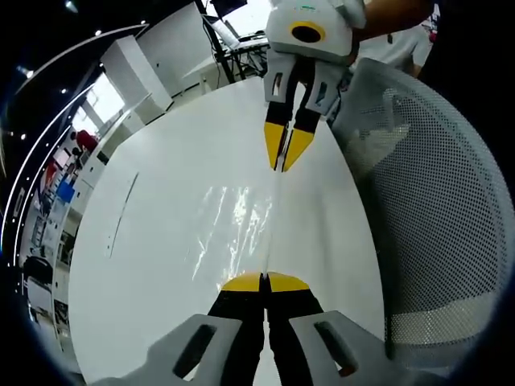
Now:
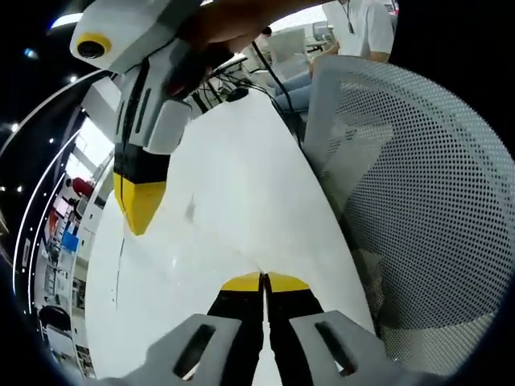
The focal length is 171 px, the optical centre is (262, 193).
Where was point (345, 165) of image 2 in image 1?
[367, 148]
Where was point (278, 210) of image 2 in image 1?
[305, 172]
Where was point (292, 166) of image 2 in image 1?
[321, 140]
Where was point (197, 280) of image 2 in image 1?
[215, 226]
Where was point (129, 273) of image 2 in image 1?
[133, 220]
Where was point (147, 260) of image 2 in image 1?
[158, 207]
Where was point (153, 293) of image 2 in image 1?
[159, 240]
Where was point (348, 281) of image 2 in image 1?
[361, 240]
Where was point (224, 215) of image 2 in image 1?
[253, 171]
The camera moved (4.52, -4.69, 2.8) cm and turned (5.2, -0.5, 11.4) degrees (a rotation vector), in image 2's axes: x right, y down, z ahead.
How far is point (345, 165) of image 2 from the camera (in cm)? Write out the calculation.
In image 1: (367, 148)
Lens distortion: too large to triangulate
Depth by eye ≈ 21.3 cm
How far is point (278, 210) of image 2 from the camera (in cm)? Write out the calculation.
In image 1: (305, 172)
Lens distortion: small
With the camera's turn undone = (305, 172) rotated by (-5.2, 0.5, -11.4) degrees = (303, 179)
Parallax in y = 179 - 210 = -31 px
Pixels from centre = 179 - 193 = -14 px
Depth = (focal length * move down - pixels from centre * move ahead) / parallax = (171 * (-4.69) - (-14) * 2.8) / (-31) = (-801.99 - (-39.2)) / (-31) = -762.79 / (-31) = 24.6 cm
